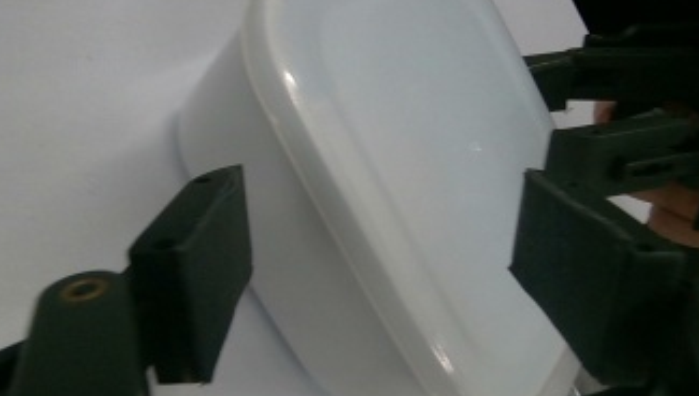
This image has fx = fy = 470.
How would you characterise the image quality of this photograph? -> Somewhat soft and slightly blurred, with muted lighting.
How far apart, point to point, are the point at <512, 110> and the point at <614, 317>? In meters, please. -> 0.100 m
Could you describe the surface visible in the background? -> The background is a plain, pale white or light grey surface.
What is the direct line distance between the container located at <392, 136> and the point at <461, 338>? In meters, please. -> 0.049 m
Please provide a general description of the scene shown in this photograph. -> A glossy white container with rounded corners lies at an angle across the middle of the view. Dark gripper fingers appear on its left and right sides, and a small skin-toned or brownish area is visible at the right edge.
